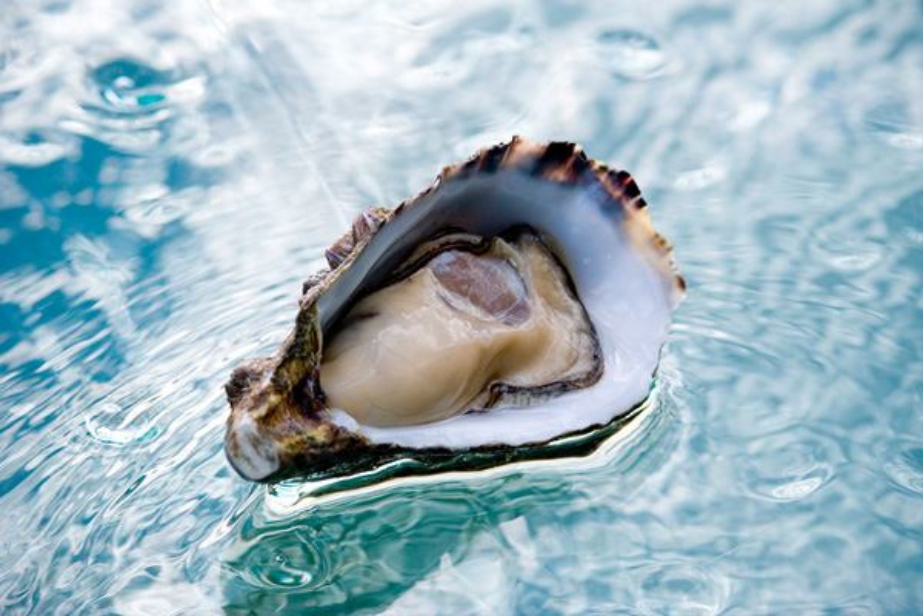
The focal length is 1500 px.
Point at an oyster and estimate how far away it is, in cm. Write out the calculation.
Pixel: (468, 325)
Edge pixels: (225, 445), (656, 233)
Size in pixels = √((656 - 225)² + (445 - 233)²) = 480 px
Physical size ≈ 8.9 cm
Distance from the camera = focal length · physical size / size in pixels = 1500 · 8.9 / 480 = 27.8 cm
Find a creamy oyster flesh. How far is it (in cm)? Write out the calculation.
Pixel: (459, 334)
Edge pixels: (323, 381), (576, 297)
Size in pixels = √((576 - 323)² + (381 - 297)²) = 267 px
Physical size ≈ 4.9 cm
Distance from the camera = focal length · physical size / size in pixels = 1500 · 4.9 / 267 = 27.5 cm
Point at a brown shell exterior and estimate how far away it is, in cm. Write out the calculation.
Pixel: (303, 345)
Edge pixels: (225, 447), (603, 165)
Size in pixels = √((603 - 225)² + (447 - 165)²) = 472 px
Physical size ≈ 8.1 cm
Distance from the camera = focal length · physical size / size in pixels = 1500 · 8.1 / 472 = 25.7 cm
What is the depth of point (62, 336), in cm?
32.4
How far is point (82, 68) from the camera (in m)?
0.387
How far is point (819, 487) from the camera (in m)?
0.260
